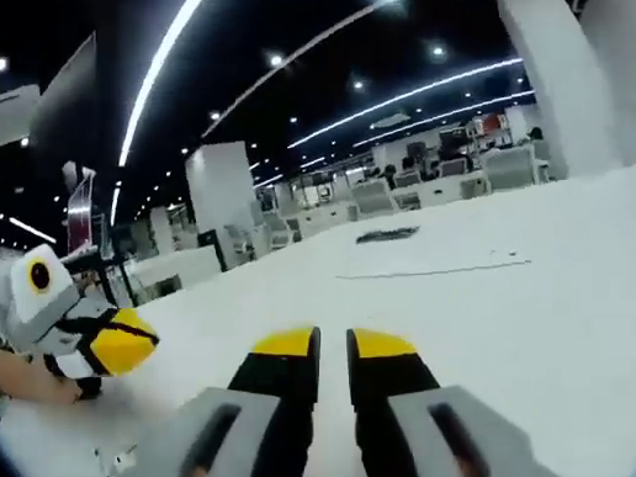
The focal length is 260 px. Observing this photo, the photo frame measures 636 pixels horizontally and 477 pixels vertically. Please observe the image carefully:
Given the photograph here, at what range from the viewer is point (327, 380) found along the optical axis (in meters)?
0.19

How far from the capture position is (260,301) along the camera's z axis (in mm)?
432

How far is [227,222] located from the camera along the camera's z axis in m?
4.64

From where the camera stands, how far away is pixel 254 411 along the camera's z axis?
5.9 centimetres

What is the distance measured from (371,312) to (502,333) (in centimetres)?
15.4

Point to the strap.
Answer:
(386, 236)

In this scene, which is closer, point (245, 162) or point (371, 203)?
point (371, 203)

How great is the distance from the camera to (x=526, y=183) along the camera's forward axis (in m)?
1.38

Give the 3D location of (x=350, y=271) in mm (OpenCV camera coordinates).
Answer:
(59, 61, 471)

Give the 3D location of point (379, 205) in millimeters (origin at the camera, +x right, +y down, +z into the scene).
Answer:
(579, -314, 2413)

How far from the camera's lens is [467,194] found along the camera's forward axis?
191.0 cm

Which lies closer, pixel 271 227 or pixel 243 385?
pixel 243 385

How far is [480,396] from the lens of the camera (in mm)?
131

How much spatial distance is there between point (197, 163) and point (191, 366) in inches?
203.54

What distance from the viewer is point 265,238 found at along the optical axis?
12.735ft

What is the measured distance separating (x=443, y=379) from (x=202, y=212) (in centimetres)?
520.9

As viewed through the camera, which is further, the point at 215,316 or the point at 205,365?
the point at 215,316

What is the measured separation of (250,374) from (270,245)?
3.78 metres
